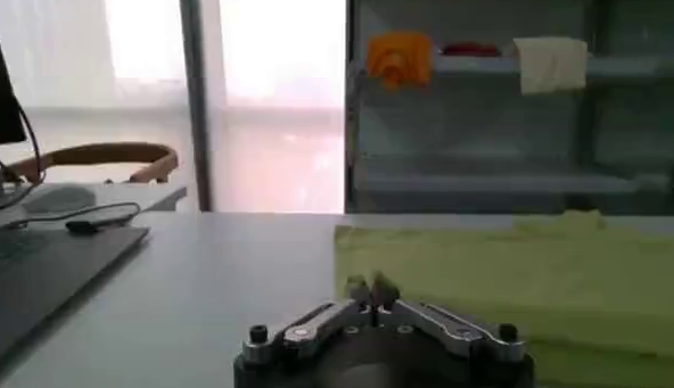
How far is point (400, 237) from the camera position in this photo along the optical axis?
20.60 inches

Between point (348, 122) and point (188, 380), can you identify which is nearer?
point (188, 380)

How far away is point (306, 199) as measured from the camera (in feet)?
5.920

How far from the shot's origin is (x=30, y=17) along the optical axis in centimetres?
169.0

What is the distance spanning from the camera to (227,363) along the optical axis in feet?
0.917

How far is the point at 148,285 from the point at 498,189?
1.039m

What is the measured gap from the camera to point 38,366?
0.910 feet

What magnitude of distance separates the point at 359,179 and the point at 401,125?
41.5 cm

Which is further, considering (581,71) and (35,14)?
(35,14)

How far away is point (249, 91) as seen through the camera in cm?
170.5

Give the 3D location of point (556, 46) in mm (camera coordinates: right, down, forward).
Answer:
(631, -426, 1062)

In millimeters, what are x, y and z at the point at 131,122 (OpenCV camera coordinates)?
(-963, -336, 1787)

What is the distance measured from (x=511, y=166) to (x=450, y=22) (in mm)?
595

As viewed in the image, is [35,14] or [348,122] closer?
[348,122]

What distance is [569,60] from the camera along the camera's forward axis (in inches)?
41.98

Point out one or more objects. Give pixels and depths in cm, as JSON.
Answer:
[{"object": "shirt", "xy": [529, 282], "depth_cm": 39.4}]

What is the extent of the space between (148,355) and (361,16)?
140.4 centimetres

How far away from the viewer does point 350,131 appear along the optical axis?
1038mm
